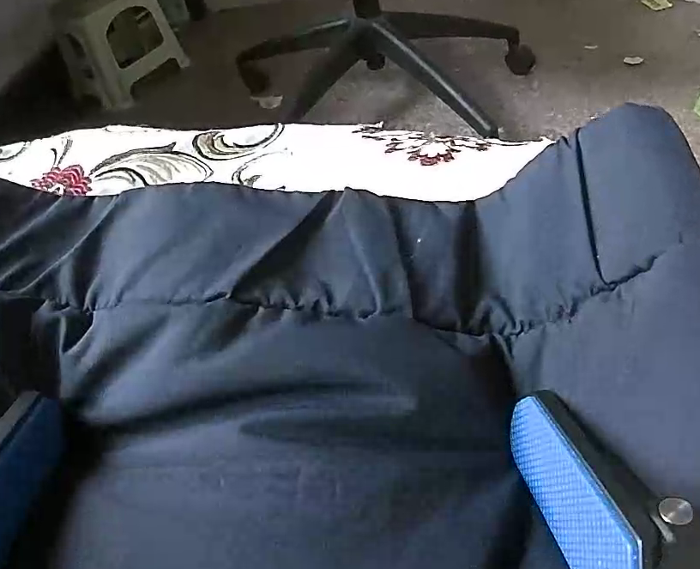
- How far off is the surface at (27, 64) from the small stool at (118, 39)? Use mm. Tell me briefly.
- About 328mm, straight-line.
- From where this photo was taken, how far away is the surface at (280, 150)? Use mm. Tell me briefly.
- Depth: 280mm.
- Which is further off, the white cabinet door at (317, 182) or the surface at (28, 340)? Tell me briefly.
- I can't answer that: there isn't a white cabinet door in the photo.
